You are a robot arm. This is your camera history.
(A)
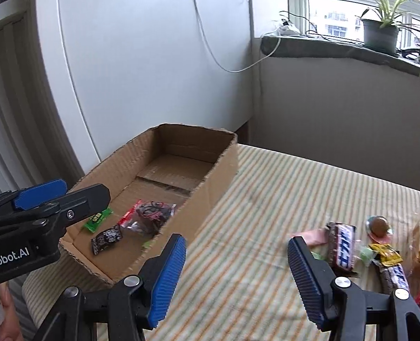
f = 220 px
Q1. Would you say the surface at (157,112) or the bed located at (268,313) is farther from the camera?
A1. surface at (157,112)

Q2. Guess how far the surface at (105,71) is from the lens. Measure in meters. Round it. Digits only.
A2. 0.30

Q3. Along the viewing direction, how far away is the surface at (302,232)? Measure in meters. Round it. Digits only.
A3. 0.22

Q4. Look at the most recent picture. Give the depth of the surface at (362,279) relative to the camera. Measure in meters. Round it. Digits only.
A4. 0.16

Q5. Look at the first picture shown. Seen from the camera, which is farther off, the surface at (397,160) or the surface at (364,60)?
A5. surface at (397,160)

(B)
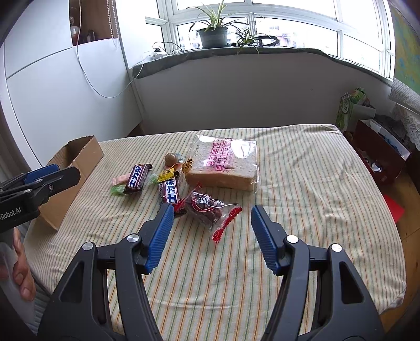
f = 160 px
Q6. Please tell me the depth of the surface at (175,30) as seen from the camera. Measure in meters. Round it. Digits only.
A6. 1.03

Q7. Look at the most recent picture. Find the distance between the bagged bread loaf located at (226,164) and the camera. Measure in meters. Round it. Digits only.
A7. 0.23

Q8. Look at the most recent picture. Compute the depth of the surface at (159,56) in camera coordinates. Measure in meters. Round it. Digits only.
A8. 0.82

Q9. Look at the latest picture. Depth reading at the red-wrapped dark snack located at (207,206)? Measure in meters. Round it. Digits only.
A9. 0.18

